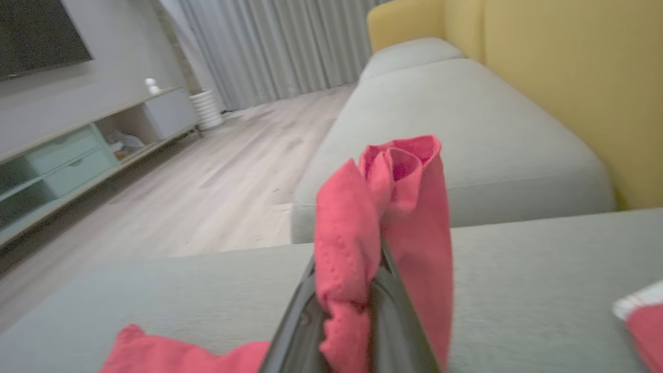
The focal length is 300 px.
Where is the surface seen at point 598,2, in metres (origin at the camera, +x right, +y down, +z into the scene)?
(0.451, -0.314, 0.474)

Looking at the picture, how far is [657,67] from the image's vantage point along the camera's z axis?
362 millimetres

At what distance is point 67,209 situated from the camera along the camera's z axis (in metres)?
2.144

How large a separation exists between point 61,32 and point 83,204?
3.885ft

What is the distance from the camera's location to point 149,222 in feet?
5.081

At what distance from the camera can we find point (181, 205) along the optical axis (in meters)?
1.615

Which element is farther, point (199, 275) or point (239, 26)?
point (239, 26)

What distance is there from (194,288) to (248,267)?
6.6cm

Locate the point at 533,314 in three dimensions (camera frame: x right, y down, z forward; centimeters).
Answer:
(15.0, 9.5, 20.4)

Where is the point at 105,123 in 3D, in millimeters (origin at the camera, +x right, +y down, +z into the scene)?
(-1760, -491, 2391)

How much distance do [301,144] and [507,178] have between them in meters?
1.608

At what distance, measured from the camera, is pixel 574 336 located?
181 millimetres

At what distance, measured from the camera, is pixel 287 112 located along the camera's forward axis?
297.8 centimetres

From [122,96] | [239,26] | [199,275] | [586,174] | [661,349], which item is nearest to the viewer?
[661,349]

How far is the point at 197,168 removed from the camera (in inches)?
84.35

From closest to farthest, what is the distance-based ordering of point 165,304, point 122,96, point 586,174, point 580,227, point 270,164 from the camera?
point 580,227 → point 165,304 → point 586,174 → point 270,164 → point 122,96

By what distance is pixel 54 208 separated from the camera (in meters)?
1.690

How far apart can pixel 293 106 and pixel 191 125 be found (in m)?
0.980

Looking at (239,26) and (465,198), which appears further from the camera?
(239,26)

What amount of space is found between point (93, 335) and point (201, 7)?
156.16 inches

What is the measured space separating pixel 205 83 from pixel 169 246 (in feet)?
8.881

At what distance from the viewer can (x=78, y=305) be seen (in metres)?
0.407

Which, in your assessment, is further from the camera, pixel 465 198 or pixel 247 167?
pixel 247 167
